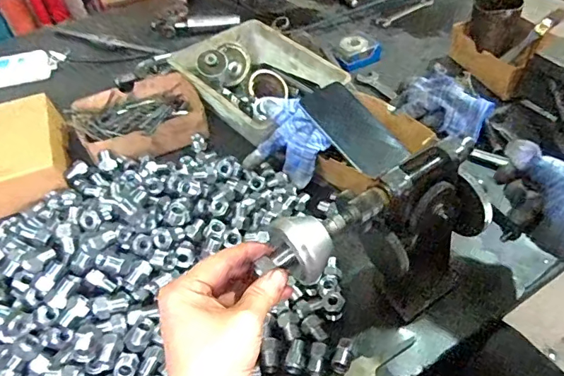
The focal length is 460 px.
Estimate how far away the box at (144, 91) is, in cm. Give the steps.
Edge pixels: (78, 140), (202, 102)
Real size ≈ 19.0 cm
Apparent size = √((202 - 78)² + (140 - 102)²) = 130 px
Distance from the camera = focal length · real size / apparent size = 460 · 19.0 / 130 = 67.2 cm
